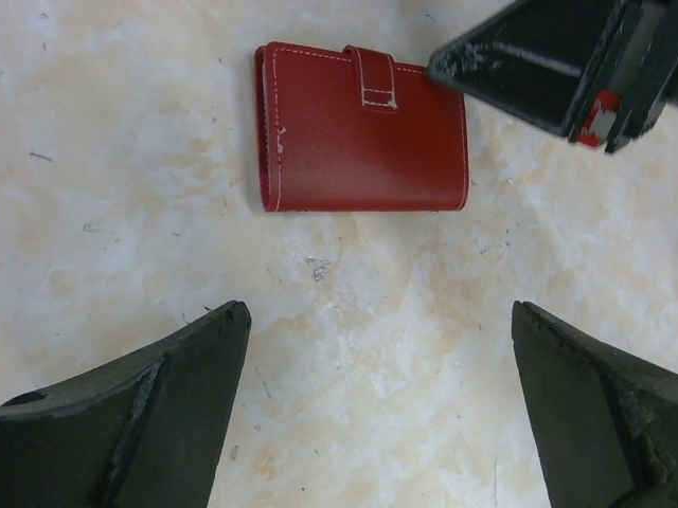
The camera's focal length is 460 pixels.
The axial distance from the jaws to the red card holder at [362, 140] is 9.5 centimetres.
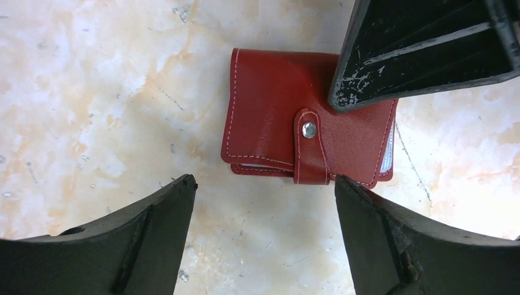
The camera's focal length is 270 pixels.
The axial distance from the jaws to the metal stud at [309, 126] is 2.4 centimetres.
